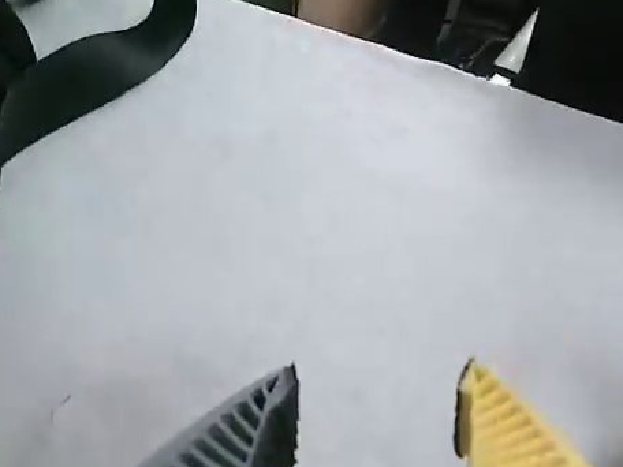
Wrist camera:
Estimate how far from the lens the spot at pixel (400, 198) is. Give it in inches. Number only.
14.4

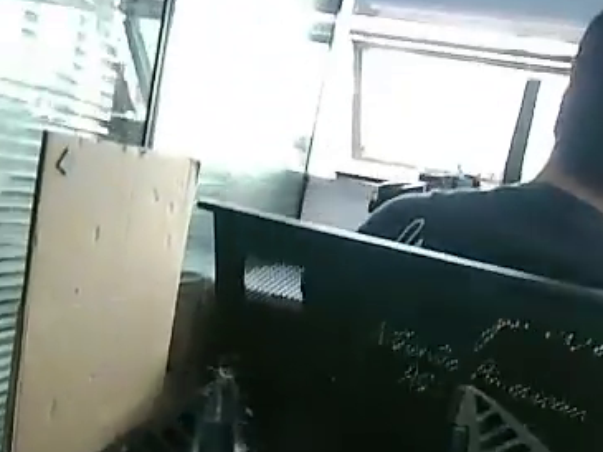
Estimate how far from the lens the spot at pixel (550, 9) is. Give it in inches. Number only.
69.1

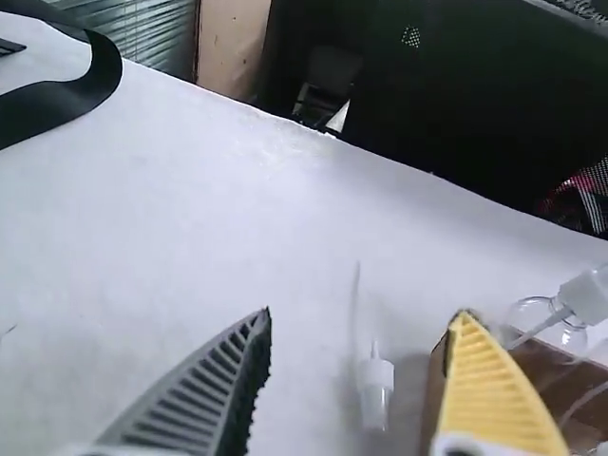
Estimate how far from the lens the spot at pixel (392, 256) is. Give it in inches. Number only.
14.8

